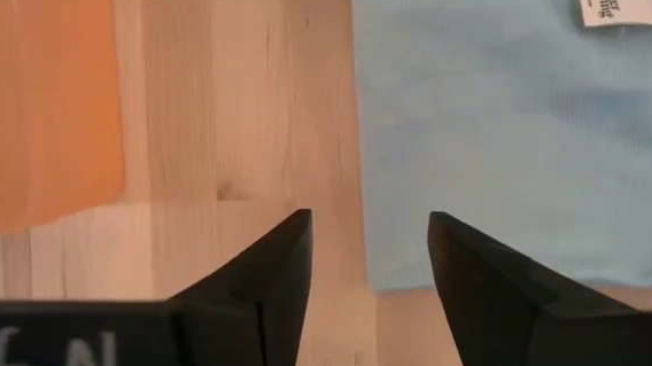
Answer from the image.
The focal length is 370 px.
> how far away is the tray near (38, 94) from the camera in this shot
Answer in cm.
21.0 centimetres
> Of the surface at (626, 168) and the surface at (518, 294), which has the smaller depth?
the surface at (518, 294)
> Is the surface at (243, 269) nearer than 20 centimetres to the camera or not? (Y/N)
Y
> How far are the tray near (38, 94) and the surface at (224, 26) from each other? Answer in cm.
10.9 centimetres
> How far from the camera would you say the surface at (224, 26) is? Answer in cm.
22.9 centimetres
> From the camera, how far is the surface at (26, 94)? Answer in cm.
21.4 centimetres
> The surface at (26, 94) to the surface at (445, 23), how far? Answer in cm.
23.8 centimetres
